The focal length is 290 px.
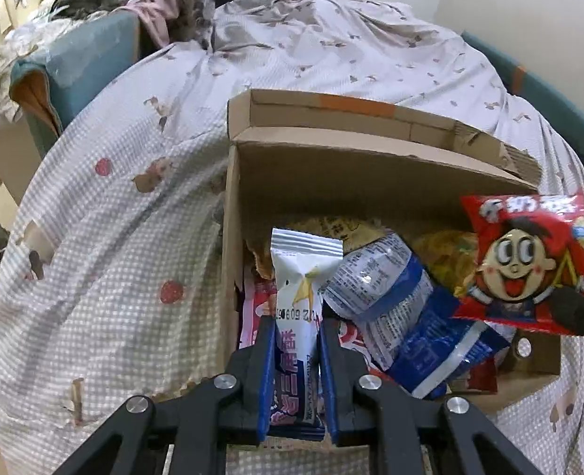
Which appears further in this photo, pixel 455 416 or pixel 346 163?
pixel 346 163

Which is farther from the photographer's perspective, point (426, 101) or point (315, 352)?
point (426, 101)

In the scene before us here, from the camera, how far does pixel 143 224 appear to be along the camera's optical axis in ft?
0.921

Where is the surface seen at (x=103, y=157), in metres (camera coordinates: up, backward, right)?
(0.100, -0.290, -0.230)

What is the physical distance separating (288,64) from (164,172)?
48.3 centimetres

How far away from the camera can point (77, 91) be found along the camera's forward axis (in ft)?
0.910

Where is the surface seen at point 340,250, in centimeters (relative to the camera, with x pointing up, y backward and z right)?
(-0.5, -12.3, 2.1)

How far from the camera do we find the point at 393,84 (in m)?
0.597

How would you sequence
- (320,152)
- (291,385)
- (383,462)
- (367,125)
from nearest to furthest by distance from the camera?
1. (383,462)
2. (291,385)
3. (320,152)
4. (367,125)

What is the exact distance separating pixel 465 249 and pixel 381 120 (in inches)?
8.01

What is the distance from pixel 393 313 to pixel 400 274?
0.100 ft

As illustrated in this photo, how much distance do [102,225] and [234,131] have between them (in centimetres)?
19.3

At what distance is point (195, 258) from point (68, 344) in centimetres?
15.8

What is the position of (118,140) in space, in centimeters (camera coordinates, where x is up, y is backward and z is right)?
(12.7, -30.9, -22.2)

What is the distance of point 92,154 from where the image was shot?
0.283 m

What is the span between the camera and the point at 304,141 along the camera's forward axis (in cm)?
18.4

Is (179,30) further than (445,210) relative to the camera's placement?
Yes

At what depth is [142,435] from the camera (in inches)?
1.99

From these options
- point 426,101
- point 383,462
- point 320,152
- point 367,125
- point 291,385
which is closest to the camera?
point 383,462

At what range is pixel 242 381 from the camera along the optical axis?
78mm

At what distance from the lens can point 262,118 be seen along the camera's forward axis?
0.328 meters

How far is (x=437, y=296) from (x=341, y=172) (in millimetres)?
113

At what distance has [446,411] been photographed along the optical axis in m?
0.058
